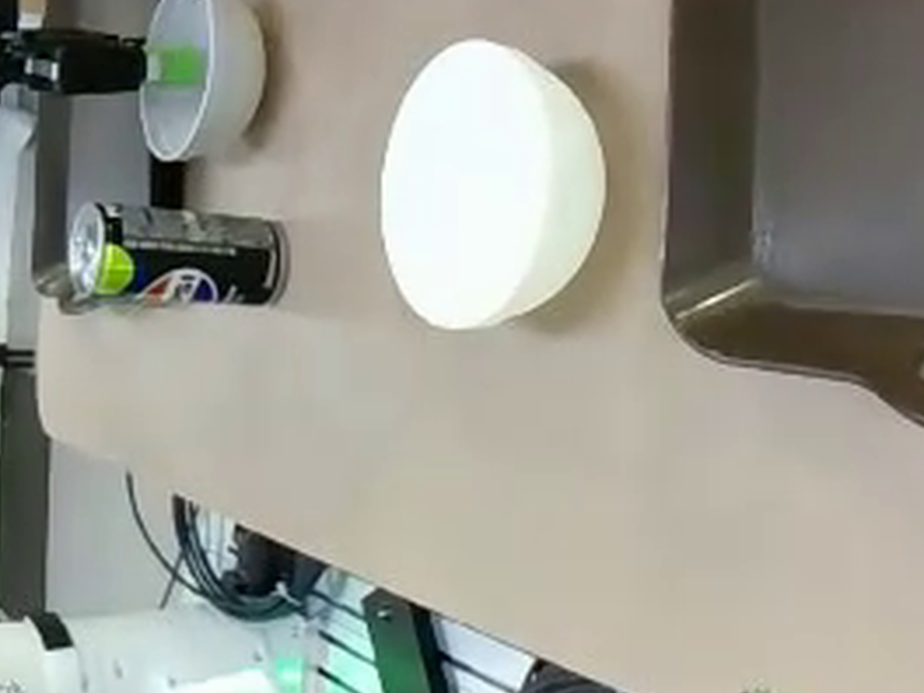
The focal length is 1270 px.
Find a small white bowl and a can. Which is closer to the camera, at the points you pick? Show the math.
Small white bowl: at (201, 117), depth ≈ 74.3 cm
Can: at (131, 257), depth ≈ 67.0 cm
Compare the depths: 67.0 < 74.3
Closer: can
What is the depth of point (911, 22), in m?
0.355
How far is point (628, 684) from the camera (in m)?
0.469
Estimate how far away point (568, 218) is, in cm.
45.5
